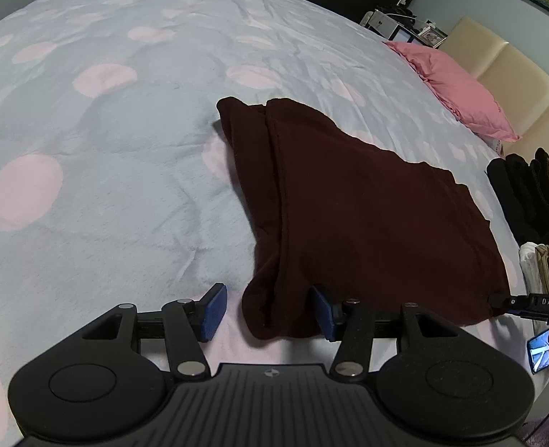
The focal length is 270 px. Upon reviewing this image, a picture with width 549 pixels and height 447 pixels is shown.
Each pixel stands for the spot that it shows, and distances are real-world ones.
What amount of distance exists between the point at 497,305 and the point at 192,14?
0.68 meters

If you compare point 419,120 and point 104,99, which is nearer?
point 104,99

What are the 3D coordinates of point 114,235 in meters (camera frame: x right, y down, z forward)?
(-0.099, 0.007, 0.147)

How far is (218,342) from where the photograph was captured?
14.1 cm

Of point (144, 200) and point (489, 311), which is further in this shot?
point (489, 311)

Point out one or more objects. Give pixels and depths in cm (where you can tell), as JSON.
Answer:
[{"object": "cream headboard", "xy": [503, 61]}, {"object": "dark maroon garment", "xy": [360, 220], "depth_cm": 20.7}, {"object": "pink pillow", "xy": [457, 90], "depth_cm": 78.8}]

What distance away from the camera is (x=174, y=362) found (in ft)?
0.20

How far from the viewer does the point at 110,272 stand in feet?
0.44

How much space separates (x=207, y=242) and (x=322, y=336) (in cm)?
9.6

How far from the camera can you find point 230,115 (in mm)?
213

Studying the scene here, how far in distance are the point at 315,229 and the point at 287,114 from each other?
0.412 ft

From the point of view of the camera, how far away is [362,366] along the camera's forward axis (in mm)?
61

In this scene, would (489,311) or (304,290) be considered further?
(489,311)

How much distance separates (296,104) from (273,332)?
0.689 ft

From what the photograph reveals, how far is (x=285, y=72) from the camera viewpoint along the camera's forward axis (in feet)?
1.15

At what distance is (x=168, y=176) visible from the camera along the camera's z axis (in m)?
0.18

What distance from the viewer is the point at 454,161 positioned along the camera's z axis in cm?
46.6

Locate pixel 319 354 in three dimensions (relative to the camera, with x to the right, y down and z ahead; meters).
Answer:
(0.029, 0.083, 0.155)
